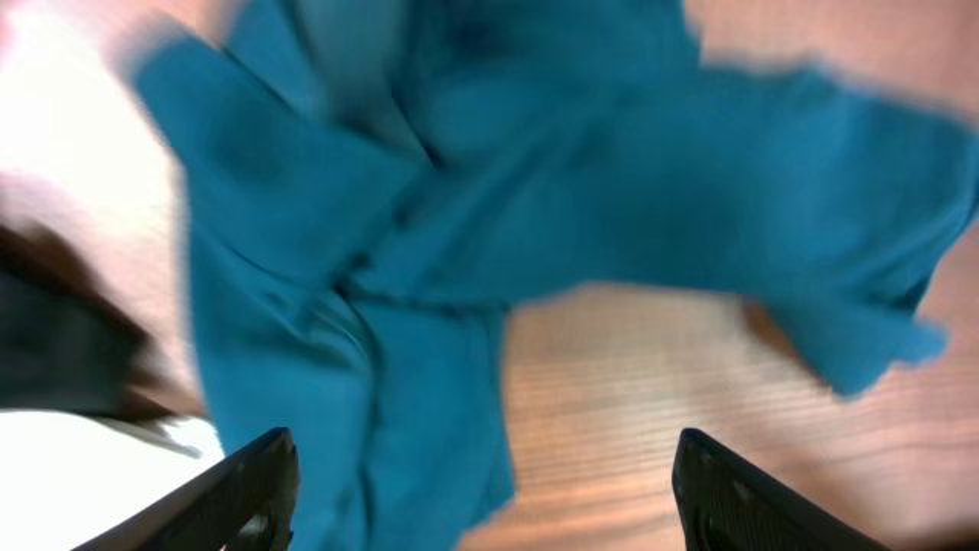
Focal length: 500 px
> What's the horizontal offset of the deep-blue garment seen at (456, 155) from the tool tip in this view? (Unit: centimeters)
Compared with the fingertips, the deep-blue garment seen at (456, 155) sits off to the side by 1.8 cm left.
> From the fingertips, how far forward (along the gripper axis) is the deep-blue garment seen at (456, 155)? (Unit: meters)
The deep-blue garment seen at (456, 155) lies ahead of the gripper tips, along the gripper axis, by 0.193 m.
